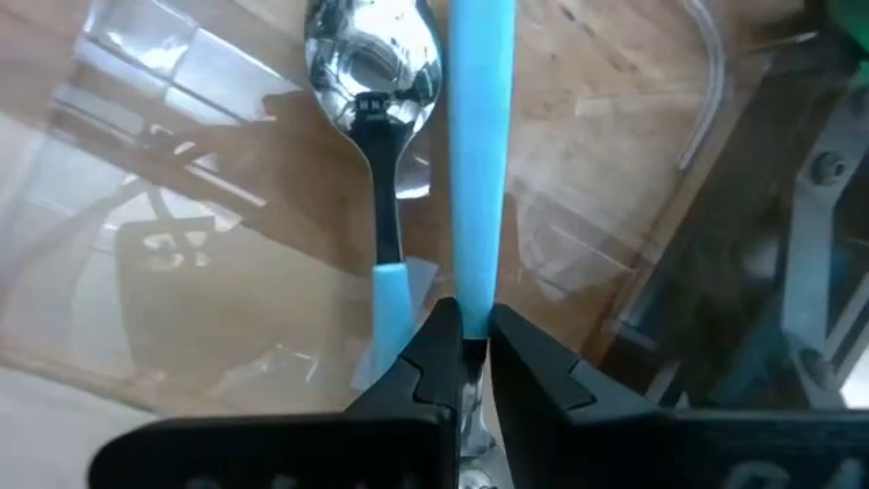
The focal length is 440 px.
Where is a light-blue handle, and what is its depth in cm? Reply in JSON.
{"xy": [481, 182], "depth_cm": 8.9}
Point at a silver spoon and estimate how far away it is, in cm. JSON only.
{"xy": [372, 40], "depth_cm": 9.2}
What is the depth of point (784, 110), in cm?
13.5
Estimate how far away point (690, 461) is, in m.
0.036
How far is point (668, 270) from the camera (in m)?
0.141
